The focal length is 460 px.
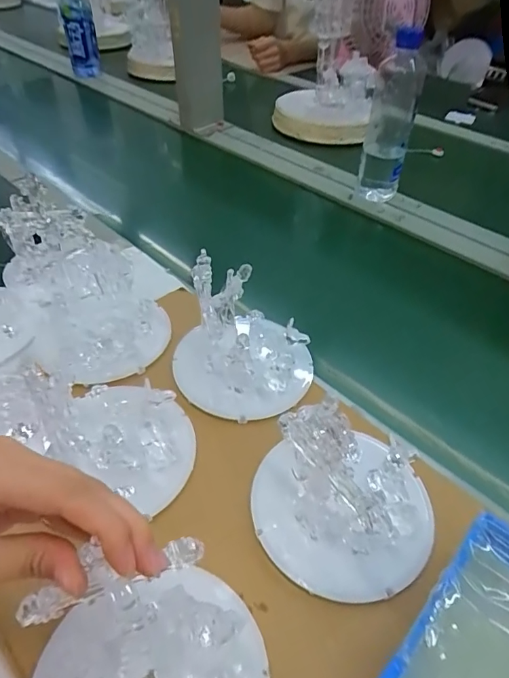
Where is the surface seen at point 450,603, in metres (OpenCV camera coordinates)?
(0.108, 0.146, 0.253)

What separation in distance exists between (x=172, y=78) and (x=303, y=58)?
1.244 feet

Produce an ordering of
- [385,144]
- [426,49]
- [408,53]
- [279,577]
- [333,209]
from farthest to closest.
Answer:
[426,49], [333,209], [385,144], [408,53], [279,577]

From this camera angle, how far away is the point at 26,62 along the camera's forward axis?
148.9 centimetres

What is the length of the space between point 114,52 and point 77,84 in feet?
0.81

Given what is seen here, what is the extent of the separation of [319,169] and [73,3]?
0.70 metres

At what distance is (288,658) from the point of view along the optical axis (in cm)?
28.1

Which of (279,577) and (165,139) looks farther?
(165,139)

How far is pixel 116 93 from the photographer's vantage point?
1.07 meters

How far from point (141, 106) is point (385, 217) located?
0.61 meters

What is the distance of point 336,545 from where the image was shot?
318 mm

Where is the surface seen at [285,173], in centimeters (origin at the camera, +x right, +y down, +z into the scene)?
(5.1, -27.4, 76.0)

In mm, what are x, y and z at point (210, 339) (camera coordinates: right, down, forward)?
(-43, 0, 444)

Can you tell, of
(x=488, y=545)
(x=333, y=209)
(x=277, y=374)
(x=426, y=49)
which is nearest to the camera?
(x=488, y=545)

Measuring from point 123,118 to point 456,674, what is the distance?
3.838ft

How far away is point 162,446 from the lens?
36.4 cm

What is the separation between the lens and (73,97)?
116.2 centimetres

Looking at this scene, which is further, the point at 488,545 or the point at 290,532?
the point at 290,532

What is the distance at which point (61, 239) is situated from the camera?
1.421ft

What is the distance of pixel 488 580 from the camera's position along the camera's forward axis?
26.2 centimetres

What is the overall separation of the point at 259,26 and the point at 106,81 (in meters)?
0.58

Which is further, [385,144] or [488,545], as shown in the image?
[385,144]

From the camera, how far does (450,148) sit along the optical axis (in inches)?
31.91
